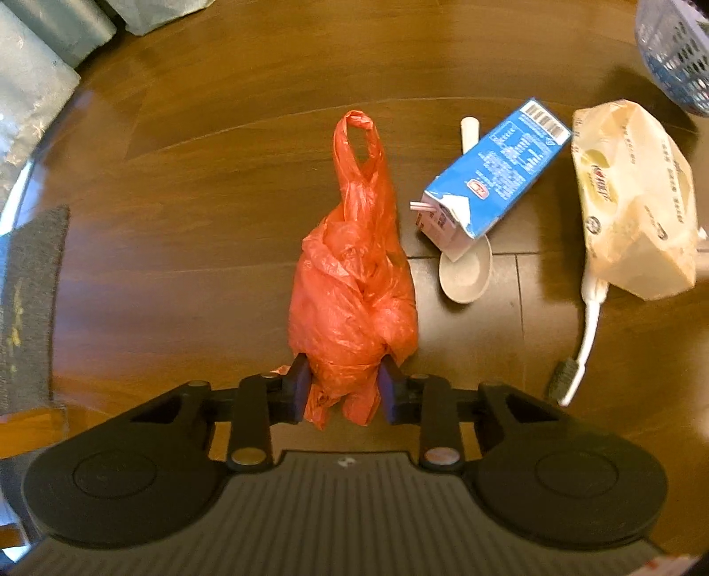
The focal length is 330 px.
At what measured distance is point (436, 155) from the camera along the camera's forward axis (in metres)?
0.245

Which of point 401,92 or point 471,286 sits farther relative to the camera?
point 401,92

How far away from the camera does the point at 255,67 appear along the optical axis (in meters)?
0.314

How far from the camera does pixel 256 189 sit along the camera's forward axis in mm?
271

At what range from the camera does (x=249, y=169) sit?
10.91 inches

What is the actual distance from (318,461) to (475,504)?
3.2cm

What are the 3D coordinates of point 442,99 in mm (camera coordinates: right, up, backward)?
(81, 165, -258)

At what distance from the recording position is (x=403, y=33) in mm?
288

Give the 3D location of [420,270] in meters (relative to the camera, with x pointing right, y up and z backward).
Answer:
(0.048, 0.009, -0.227)

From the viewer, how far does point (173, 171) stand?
0.300 m

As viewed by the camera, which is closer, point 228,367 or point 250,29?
point 228,367

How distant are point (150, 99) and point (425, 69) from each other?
0.364m

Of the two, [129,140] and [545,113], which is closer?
[545,113]

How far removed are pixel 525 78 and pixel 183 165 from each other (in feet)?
1.175

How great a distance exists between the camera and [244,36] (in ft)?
1.115

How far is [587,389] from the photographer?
0.183 metres

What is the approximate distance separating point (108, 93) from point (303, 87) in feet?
1.391

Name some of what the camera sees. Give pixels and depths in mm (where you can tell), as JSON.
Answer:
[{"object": "grey mat", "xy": [27, 301]}, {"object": "white spoon", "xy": [465, 270], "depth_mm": 212}, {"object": "crumpled red plastic bag", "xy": [352, 288]}, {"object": "basket", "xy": [674, 49]}, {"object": "white toothbrush", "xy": [589, 333], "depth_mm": 186}, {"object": "beige snack bag", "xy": [634, 200]}]
